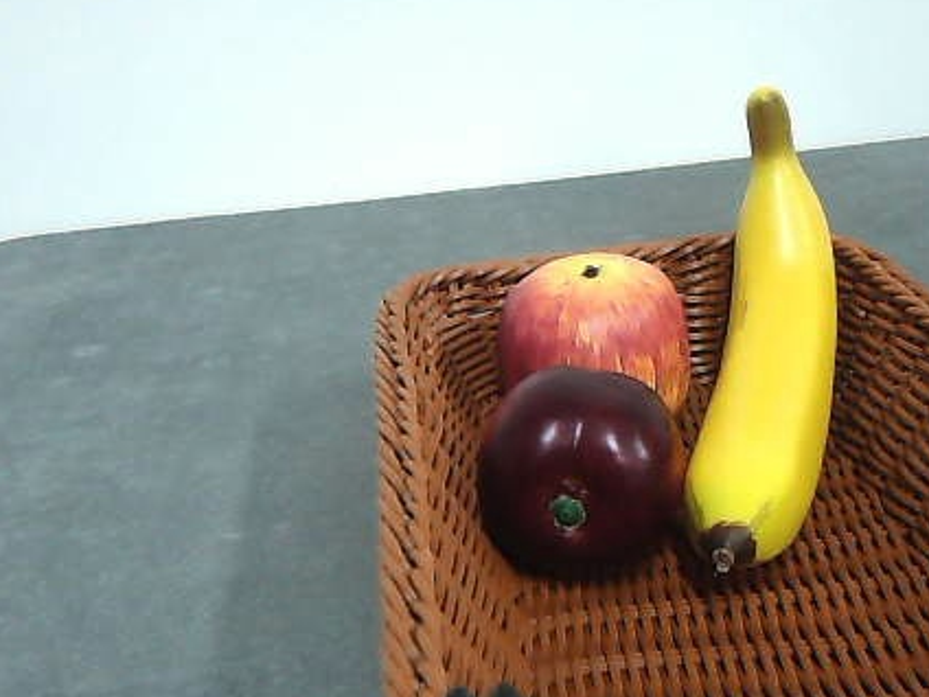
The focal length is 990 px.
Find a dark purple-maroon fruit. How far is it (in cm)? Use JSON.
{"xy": [581, 474], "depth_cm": 29.0}
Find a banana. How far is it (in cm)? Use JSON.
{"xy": [757, 459], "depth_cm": 29.6}
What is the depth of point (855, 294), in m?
0.376
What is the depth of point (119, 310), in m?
0.568
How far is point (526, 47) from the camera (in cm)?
65.9
